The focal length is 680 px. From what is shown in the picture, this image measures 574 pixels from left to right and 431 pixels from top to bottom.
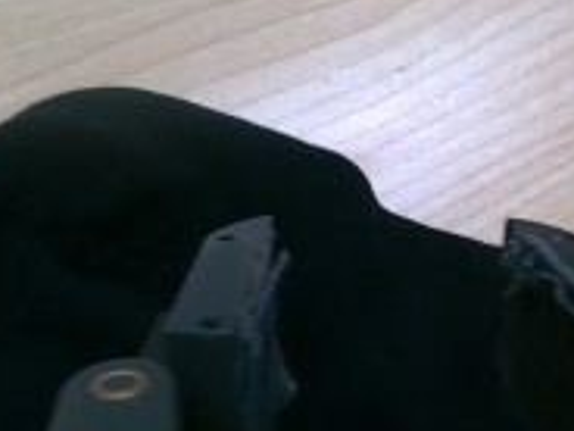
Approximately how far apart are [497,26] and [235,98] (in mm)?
74

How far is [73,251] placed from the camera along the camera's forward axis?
0.406ft

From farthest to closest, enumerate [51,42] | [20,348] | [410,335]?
[51,42]
[410,335]
[20,348]

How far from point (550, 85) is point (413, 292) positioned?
7.5cm

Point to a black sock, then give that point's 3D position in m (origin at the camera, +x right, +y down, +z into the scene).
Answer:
(129, 251), at (-0.029, 0.007, 0.127)

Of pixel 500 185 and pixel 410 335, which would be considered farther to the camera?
pixel 500 185

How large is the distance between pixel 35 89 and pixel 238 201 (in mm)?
53

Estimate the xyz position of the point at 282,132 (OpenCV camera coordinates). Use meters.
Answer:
(-0.001, -0.018, 0.156)

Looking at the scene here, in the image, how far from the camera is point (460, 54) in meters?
0.176

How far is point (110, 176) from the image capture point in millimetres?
128

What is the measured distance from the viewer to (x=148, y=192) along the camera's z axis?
130 millimetres

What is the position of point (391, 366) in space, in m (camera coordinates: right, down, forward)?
(0.021, 0.030, 0.133)

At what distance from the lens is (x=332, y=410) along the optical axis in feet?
0.414

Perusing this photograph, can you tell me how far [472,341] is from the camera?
0.457 feet

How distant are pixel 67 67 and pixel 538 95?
0.381 ft

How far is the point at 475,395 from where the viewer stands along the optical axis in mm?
134

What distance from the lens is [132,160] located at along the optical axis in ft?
0.430

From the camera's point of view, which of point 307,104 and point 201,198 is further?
point 307,104
